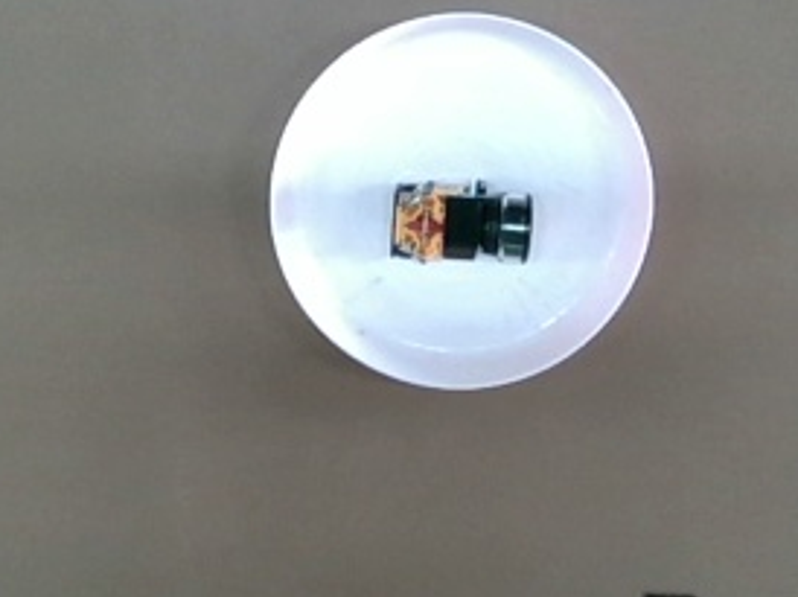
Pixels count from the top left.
**Question:** Hey, how wide's the plate?
**Answer:** 18.4 cm

